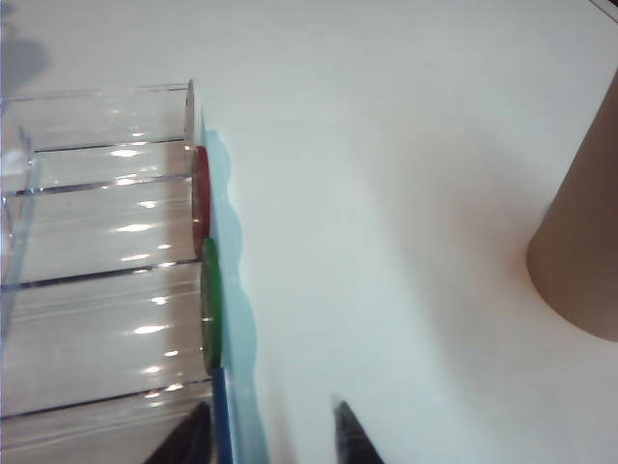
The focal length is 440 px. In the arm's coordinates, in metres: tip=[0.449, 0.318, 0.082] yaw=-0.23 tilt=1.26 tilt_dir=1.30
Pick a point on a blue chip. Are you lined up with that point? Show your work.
Blue chip: pixel (220, 416)
Spot straight below the gripper: (266, 447)
Gap right in the image ~ -0.011 m
Gap up in the image ~ -0.003 m
Image right, in the arm's axes = (cos(yaw), sin(yaw)) = (cos(-0.23), sin(-0.23)) = (0.974, -0.228)
Image up, in the arm's axes = (-sin(yaw), cos(yaw)) = (0.228, 0.974)
Move = gap right * image right + gap up * image up = -0.011 * (0.974, -0.228) + (-0.003) * (0.228, 0.974) = (-0.011, 0.000) m
New position = tip + move = (0.449, 0.318) + (-0.011, 0.000) = (0.438, 0.318) m
Distance to move = sqrt((-0.011)**2 + 0.000**2) = 0.011 m
Lined up (within 0.02 m)? 0.011 < 0.02, so yes
